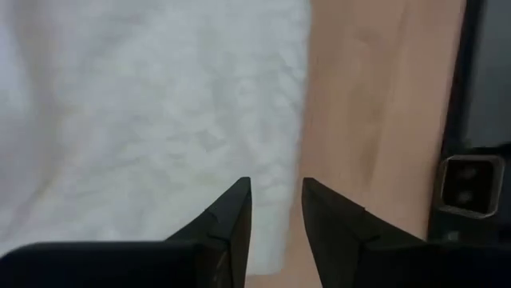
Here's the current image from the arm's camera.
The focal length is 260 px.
how much further does the gripper need to advance to be level with the white cloth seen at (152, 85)
Roughly is fine. Write numbers in words. -> One hundred ten millimetres
By how much, and which way, is the white cloth off to the side of the gripper? Roughly is fine. Write numbers in words. -> Ninety-three millimetres to the left
The white cloth: how far above or below the gripper axis, as the wrist camera sees it? Roughly is fine. Write numbers in words. -> Thirty-two millimetres up
